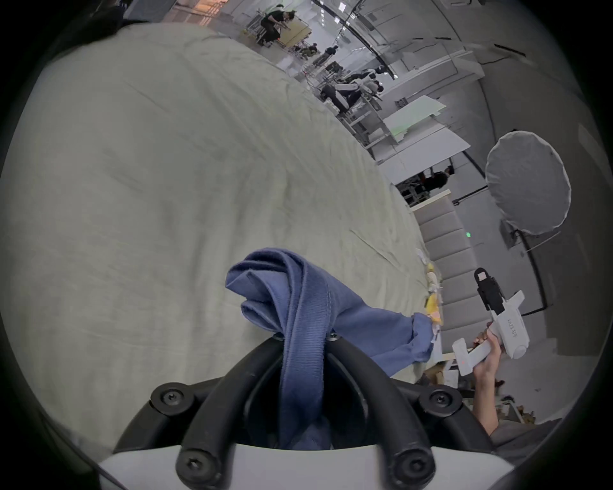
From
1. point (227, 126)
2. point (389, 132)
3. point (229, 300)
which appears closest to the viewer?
point (229, 300)

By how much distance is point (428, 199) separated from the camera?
49.26 inches

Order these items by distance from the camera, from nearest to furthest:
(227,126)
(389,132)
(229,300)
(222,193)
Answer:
(229,300) < (222,193) < (227,126) < (389,132)

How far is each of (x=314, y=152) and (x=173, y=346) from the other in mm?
447

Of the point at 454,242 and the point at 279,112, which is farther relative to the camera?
the point at 454,242

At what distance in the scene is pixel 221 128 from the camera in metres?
0.216

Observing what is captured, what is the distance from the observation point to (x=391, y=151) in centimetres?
321.5

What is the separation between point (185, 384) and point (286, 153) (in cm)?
36.3

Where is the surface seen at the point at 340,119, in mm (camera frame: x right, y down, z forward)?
(712, -2640, 3156)

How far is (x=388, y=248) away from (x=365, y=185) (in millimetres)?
234

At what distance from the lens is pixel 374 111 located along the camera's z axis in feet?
9.791

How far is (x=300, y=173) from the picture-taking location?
0.320 m

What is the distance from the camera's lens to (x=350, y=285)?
309 mm

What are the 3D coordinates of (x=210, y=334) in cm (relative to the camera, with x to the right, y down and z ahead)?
(-8.3, 7.6, 13.1)

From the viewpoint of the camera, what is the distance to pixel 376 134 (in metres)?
4.083

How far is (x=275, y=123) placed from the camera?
32.6 cm

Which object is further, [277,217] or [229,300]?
[277,217]

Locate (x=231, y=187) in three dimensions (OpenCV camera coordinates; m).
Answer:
(-0.090, -0.070, 0.199)

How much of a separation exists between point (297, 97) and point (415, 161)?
294.3cm

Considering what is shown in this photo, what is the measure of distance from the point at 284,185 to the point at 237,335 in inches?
8.71

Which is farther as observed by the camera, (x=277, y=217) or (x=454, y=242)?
(x=454, y=242)

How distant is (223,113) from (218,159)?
0.385ft

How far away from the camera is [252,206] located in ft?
0.700
